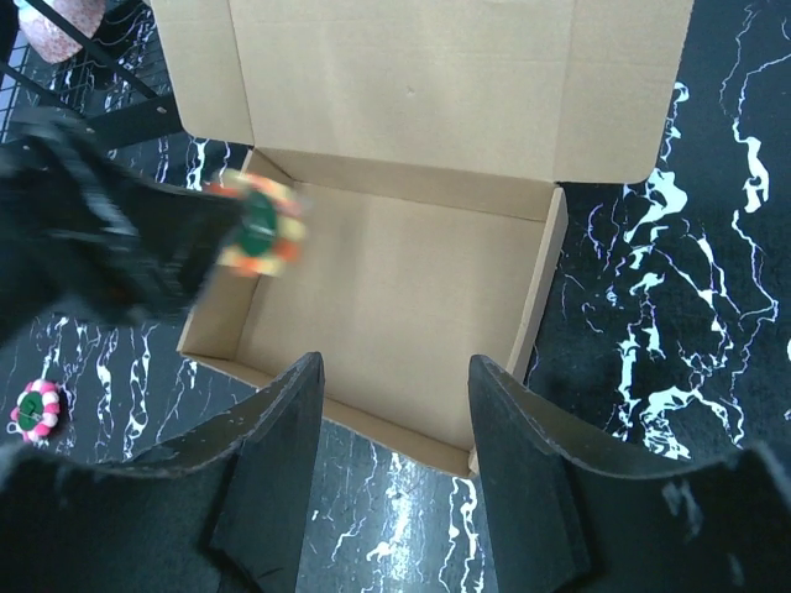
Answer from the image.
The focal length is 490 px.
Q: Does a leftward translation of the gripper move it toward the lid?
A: No
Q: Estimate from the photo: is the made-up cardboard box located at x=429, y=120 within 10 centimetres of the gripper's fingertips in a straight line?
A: No
